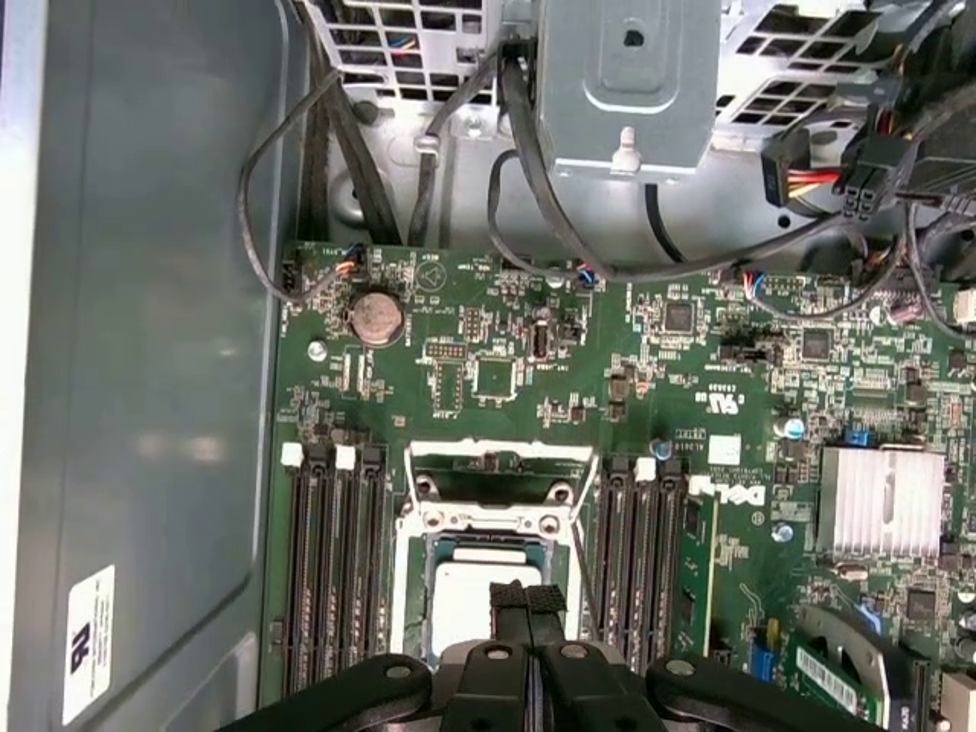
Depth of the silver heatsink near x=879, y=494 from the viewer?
23.7 centimeters.
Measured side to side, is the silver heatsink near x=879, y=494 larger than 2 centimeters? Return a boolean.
True
